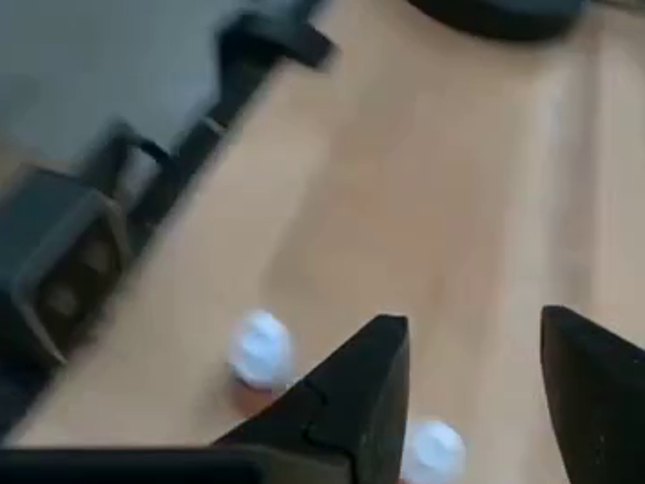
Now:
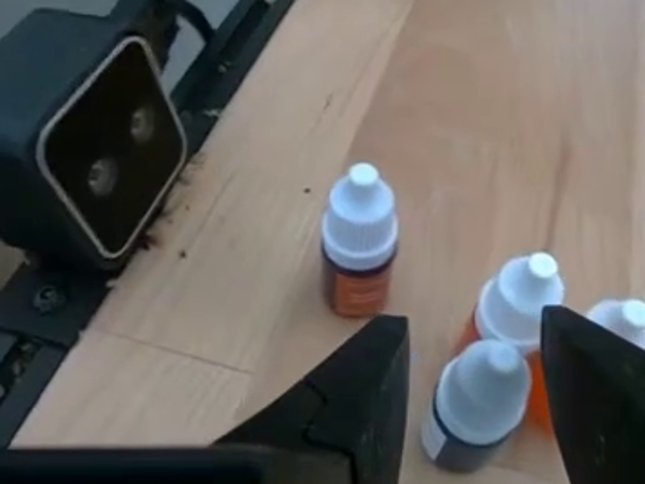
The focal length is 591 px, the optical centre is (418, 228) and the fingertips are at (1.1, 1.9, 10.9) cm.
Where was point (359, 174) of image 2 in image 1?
[259, 319]
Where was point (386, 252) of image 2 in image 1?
[276, 373]
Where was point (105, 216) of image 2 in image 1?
[59, 325]
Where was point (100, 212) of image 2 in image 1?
[55, 323]
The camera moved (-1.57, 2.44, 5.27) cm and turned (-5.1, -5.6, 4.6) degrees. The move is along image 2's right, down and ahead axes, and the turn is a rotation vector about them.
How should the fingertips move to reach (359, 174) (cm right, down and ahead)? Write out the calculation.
Match in image 1: (259, 319)
Lens distortion: small
Without the rotation = (259, 319) rotated by (5.1, 5.6, -4.6) degrees = (326, 274)
Disparity in y = 274 − 174 = 100 px
Pixels from centre = 274 − 228 = 46 px
Depth = (focal length × move down − pixels from centre × move ahead) / disparity = (591 × 2.44 − 46 × 5.27) / 100 = (1442.04 − 242.42) / 100 = 1199.62 / 100 = 12.0 cm
Right of the camera = (x − centre x) × depth / focal length = (359 − 418) × 12.0 / 591 = -1.2 cm
Down from the camera = (y − centre y) × depth / focal length = (174 − 228) × 12.0 / 591 = -1.1 cm
Offset = (right, down, depth) − fingertips = (-1.2, -1.1, 12.0) − (1.1, 1.9, 10.9) = (-2.3, -3.0, 1.1) cm
Between the fingers? no
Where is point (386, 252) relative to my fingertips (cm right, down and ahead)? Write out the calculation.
Match in image 1: (276, 373)
Lens distortion: small
Without the rotation = (276, 373) rotated by (5.1, 5.6, -4.6) degrees = (347, 324)
Disparity in y = 324 − 252 = 72 px
Pixels from centre = 324 − 228 = 96 px
Depth = (focal length × move down − pixels from centre × move ahead) / disparity = (591 × 2.44 − 96 × 5.27) / 72 = (1442.04 − 505.92) / 72 = 936.12 / 72 = 13.0 cm
Right of the camera = (x − centre x) × depth / focal length = (386 − 418) × 13.0 / 591 = -0.7 cm
Down from the camera = (y − centre y) × depth / focal length = (252 − 228) × 13.0 / 591 = 0.5 cm
Offset = (right, down, depth) − fingertips = (-0.7, 0.5, 13.0) − (1.1, 1.9, 10.9) = (-1.8, -1.4, 2.1) cm
Between the fingers? no
